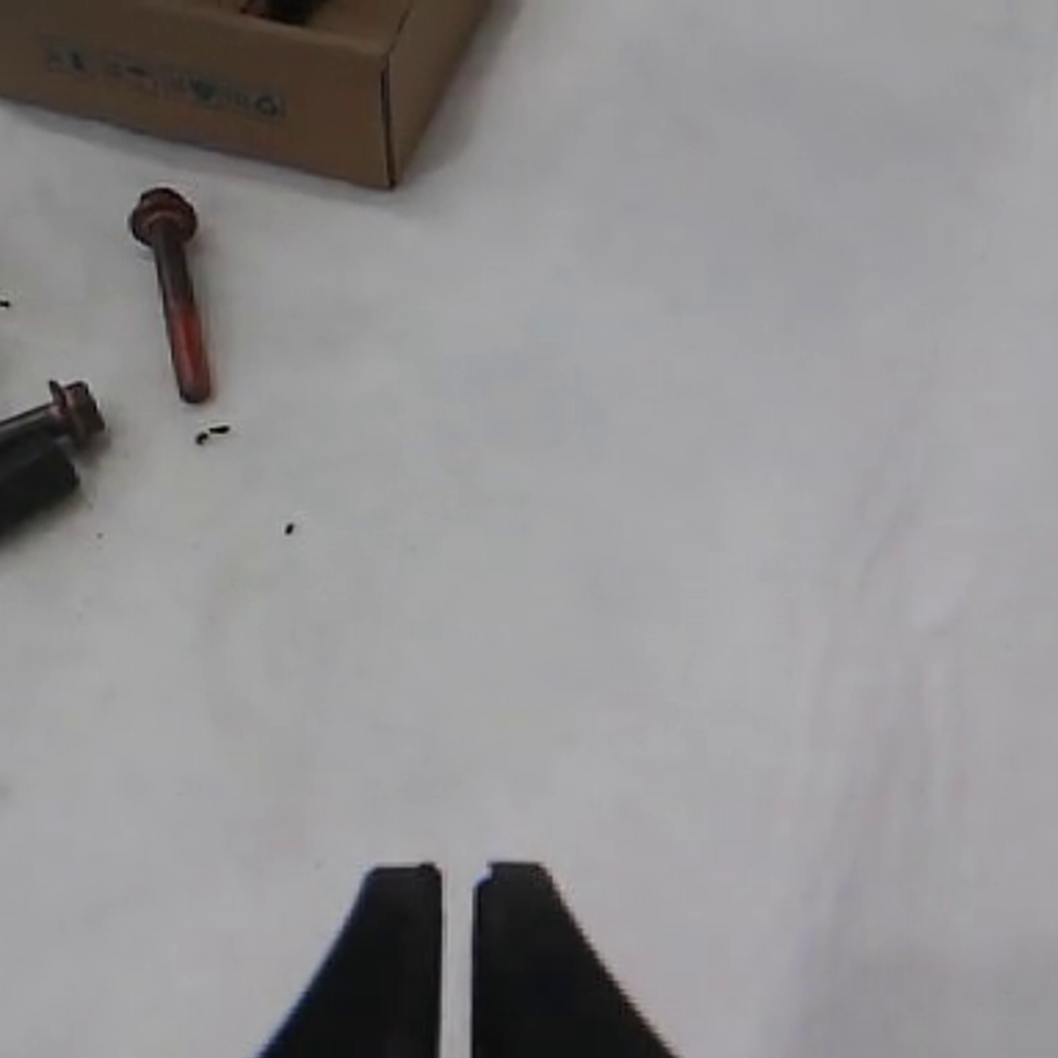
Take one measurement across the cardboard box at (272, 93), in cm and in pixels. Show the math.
Physical size ~ 14.3 cm
Edge pixels: (1, 93), (440, 93)
Size in the image = 440 - 1 = 439 px
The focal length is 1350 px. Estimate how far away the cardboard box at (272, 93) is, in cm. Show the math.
Depth = focal length * physical size / size in the image = 1350 * 14.3 / 439 = 44.0 cm
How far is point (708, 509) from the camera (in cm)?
36.2
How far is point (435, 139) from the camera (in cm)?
43.7
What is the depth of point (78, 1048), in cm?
29.1
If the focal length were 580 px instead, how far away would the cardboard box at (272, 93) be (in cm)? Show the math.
Depth = focal length * physical size / size in the image = 580 * 14.3 / 439 = 18.9 cm
